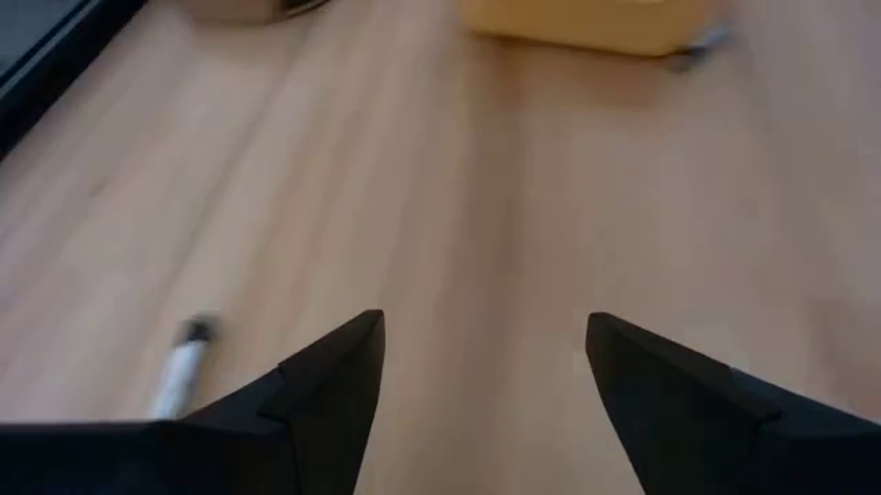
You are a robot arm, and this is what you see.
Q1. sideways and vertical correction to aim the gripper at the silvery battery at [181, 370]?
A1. left: 0.108 m, then down: 0.042 m

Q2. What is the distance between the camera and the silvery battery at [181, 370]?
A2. roughly 0.164 m

